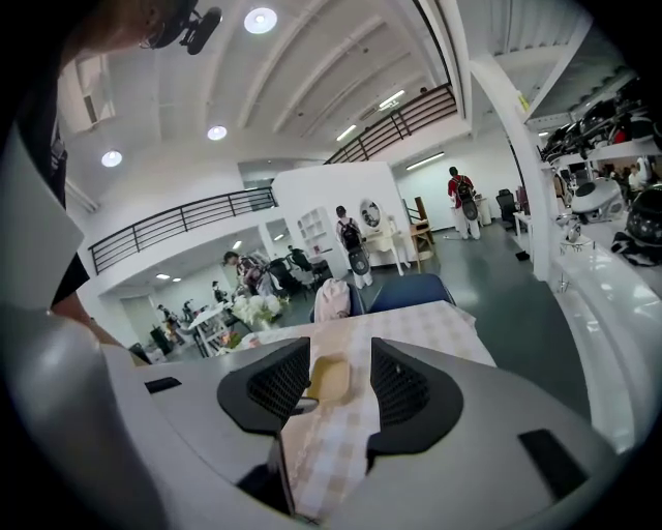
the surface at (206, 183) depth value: 3.79 m
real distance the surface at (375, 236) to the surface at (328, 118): 6.03 m
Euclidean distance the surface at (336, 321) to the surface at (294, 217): 4.45 m
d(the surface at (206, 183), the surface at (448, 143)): 7.27 m
